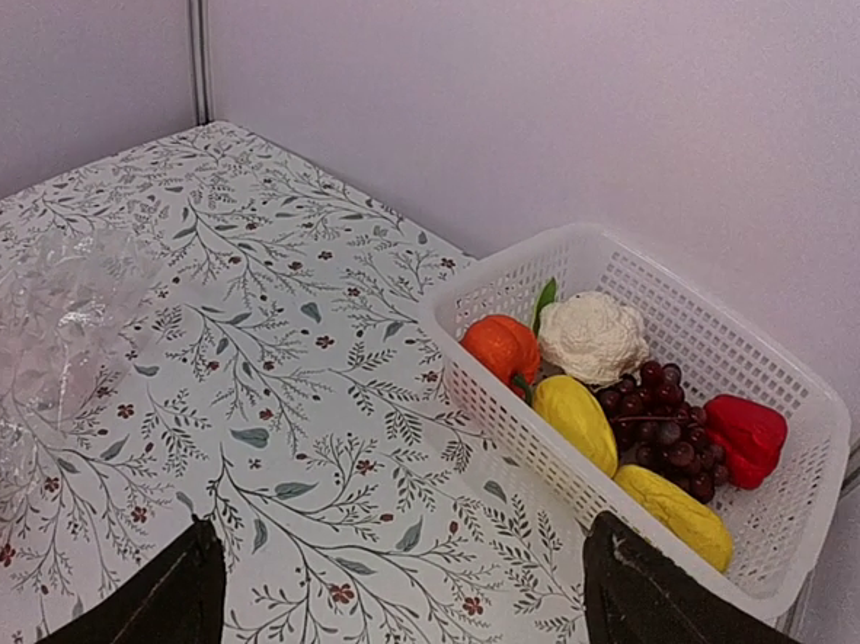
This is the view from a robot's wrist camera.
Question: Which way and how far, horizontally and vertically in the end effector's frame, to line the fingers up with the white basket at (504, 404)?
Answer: 0.068 m right and 0.107 m down

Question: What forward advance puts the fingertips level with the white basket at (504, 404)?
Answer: 0.183 m

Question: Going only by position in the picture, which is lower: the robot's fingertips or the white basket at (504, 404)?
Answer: the robot's fingertips

